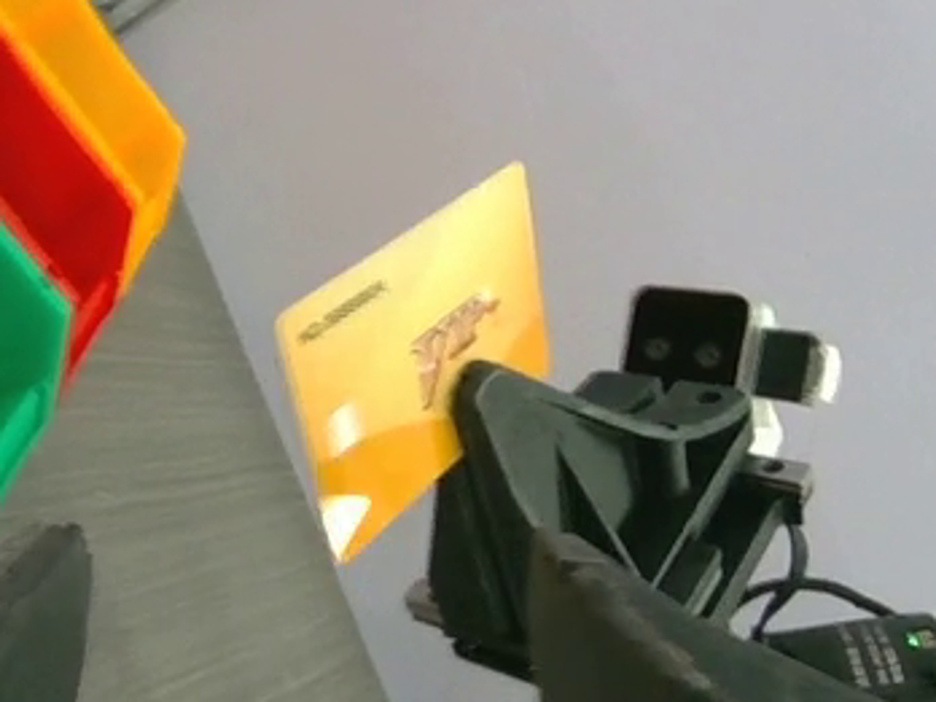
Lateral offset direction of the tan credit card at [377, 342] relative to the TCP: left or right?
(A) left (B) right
B
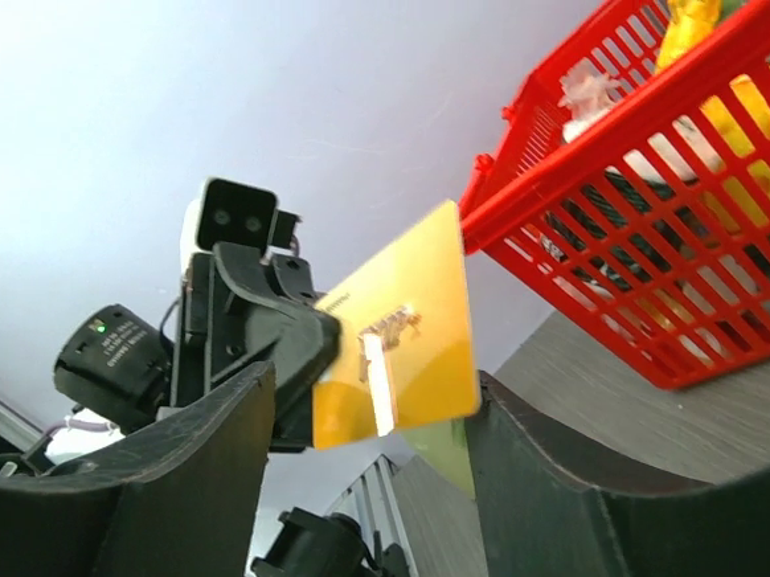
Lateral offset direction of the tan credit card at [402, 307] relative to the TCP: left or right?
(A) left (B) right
B
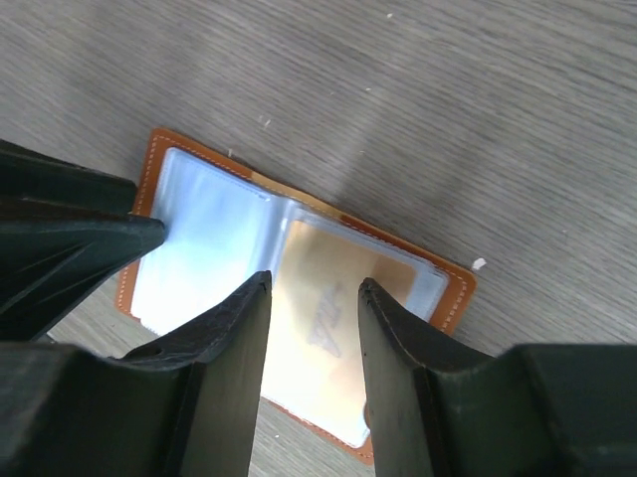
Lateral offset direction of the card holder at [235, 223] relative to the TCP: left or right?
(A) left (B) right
A
